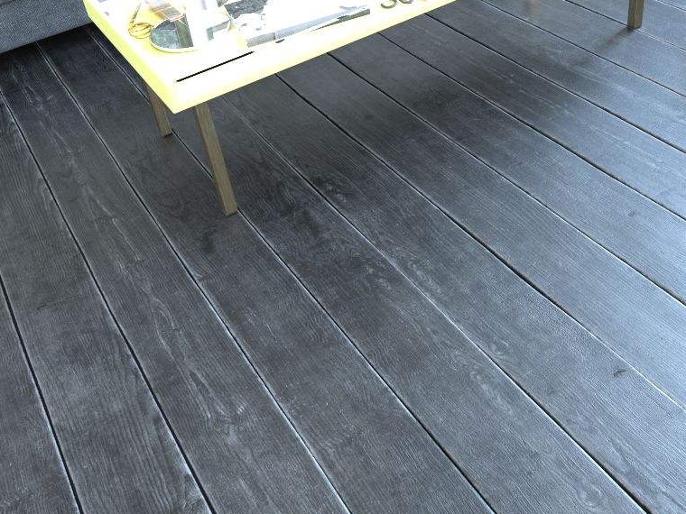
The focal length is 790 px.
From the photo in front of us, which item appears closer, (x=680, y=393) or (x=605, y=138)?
(x=680, y=393)

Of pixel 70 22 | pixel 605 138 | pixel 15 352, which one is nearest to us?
pixel 15 352

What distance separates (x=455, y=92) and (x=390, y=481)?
3.70 feet

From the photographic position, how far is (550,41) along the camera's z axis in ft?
7.10

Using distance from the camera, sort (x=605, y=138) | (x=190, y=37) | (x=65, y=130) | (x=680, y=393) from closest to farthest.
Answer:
(x=680, y=393)
(x=605, y=138)
(x=65, y=130)
(x=190, y=37)

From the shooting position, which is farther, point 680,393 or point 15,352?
point 15,352

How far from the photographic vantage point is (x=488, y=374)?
1359 millimetres

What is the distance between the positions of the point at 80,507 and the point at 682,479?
36.3 inches

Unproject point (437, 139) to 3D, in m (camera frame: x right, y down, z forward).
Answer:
(0.23, -0.28, 1.89)

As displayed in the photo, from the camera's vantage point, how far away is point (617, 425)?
1.26 metres

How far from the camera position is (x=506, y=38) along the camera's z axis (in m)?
2.21

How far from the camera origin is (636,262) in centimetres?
151

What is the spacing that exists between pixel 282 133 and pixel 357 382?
2.75ft

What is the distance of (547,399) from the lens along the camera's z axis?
4.30ft

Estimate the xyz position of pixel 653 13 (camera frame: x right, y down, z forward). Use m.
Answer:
(0.88, -0.69, 2.20)

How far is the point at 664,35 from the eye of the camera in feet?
6.92

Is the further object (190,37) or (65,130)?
(190,37)

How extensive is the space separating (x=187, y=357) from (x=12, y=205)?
0.75m

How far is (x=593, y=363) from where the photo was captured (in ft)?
4.42

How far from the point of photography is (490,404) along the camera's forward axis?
4.31 feet

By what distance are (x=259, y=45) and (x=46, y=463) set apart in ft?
32.6

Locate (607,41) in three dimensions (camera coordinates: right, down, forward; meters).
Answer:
(0.72, -0.59, 2.13)

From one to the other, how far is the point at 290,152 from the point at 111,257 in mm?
498
